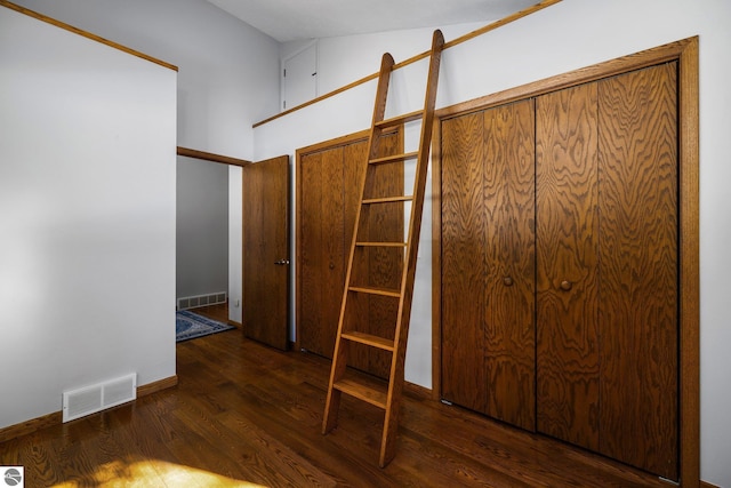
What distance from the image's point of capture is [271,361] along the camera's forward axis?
310 centimetres

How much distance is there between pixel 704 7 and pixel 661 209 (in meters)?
0.86

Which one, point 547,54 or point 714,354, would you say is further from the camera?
point 547,54

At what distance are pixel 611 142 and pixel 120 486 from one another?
9.39ft

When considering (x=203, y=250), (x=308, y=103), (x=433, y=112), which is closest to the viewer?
(x=433, y=112)

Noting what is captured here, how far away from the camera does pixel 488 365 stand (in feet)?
6.87

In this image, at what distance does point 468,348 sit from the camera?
2.17 metres

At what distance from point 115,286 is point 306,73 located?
2.88 meters

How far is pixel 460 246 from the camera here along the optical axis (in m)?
2.20

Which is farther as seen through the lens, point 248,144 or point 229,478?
point 248,144

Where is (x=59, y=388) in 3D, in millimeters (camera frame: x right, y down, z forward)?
(-1894, 892, 2096)

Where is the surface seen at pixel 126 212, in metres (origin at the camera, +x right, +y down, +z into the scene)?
(-1.67, -0.22, 2.36)

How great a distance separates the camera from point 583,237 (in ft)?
5.76

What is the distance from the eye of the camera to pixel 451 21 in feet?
9.06

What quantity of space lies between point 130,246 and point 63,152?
686 millimetres

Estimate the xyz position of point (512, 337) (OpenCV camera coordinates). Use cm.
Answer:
(87, 55, 200)

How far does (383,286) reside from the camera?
2.64m

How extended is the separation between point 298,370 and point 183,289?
11.0ft

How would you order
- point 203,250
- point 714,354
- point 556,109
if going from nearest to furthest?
point 714,354
point 556,109
point 203,250

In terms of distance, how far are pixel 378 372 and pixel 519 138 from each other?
195 cm

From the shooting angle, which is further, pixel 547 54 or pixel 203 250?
pixel 203 250

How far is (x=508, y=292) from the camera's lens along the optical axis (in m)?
2.01

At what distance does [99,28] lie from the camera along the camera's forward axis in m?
2.81
